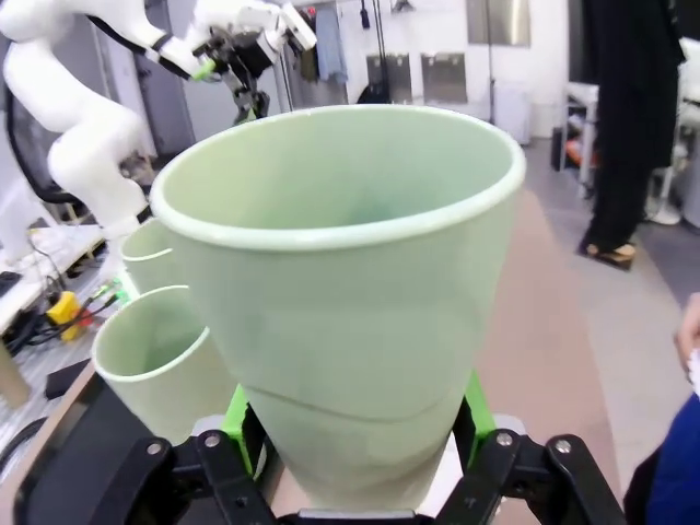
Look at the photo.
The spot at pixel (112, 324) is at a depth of 23cm.
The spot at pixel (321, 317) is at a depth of 6cm.
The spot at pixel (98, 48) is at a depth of 249cm.
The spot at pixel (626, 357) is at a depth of 133cm.
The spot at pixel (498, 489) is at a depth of 8cm.
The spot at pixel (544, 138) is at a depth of 352cm.
